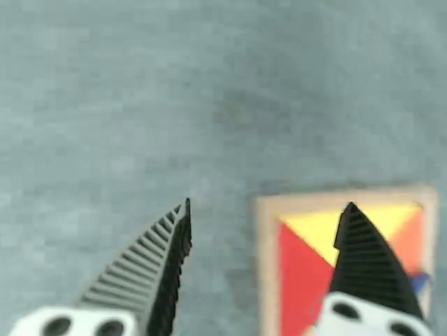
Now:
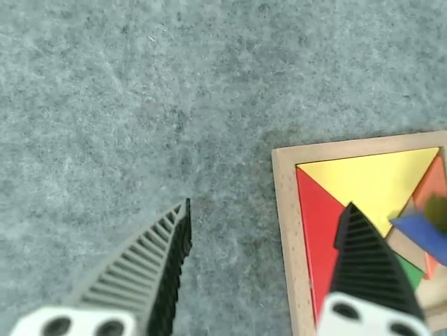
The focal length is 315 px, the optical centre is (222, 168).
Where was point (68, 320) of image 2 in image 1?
on the gripper
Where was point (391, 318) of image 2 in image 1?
on the gripper
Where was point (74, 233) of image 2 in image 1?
[77, 260]
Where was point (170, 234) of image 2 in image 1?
on the gripper
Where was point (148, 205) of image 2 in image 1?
hidden
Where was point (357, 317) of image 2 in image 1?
on the gripper
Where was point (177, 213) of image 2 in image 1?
on the gripper
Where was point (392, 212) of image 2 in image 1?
hidden
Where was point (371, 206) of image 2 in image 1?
hidden
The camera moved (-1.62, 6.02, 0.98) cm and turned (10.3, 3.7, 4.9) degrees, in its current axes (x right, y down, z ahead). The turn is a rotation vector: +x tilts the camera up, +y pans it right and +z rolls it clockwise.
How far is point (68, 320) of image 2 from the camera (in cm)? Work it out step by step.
In image 1: it moves with the camera, so can't triangulate
Depth by eye ≈ 7.0 cm
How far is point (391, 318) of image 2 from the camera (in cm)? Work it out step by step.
In image 1: it moves with the camera, so can't triangulate
Depth by eye ≈ 6.9 cm
